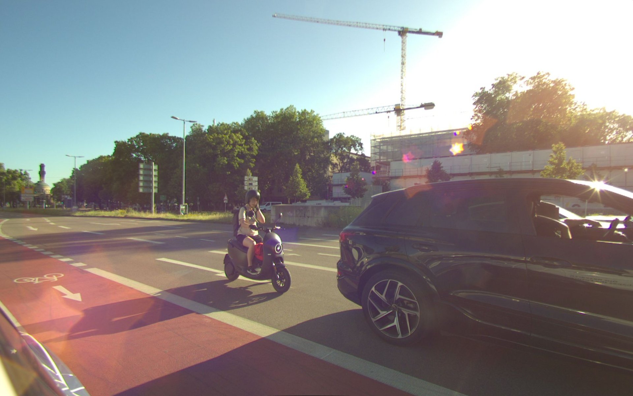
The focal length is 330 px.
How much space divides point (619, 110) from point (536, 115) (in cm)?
1979

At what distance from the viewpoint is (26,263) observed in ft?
27.2

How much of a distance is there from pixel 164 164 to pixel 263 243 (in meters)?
81.9

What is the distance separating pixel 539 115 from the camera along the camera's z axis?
154 ft

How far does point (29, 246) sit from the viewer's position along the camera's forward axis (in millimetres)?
11914

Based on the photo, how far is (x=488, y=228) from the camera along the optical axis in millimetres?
2871

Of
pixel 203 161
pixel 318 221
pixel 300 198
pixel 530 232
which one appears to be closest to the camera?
pixel 530 232

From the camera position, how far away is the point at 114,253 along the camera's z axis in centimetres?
985

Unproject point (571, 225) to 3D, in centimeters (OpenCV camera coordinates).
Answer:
(255, 27, 323)

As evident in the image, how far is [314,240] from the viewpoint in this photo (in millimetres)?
12381

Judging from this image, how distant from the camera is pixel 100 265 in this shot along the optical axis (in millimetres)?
8094

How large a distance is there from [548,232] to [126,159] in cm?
9057

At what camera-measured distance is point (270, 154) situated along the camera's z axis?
76426 mm

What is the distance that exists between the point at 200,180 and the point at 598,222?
6180 cm

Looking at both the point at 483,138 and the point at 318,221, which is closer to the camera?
the point at 318,221

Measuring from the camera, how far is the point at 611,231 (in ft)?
11.6

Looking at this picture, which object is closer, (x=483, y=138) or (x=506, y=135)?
(x=506, y=135)

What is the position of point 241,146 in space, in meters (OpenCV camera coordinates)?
(-14.59, -10.31, 68.68)

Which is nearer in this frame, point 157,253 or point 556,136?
point 157,253

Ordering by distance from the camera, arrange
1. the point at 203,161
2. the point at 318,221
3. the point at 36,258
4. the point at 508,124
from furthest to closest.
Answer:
1. the point at 203,161
2. the point at 508,124
3. the point at 318,221
4. the point at 36,258

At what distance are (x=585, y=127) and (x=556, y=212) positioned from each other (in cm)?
5779

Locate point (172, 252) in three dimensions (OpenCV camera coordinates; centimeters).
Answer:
(-423, 163, 998)

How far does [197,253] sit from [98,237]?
8409mm
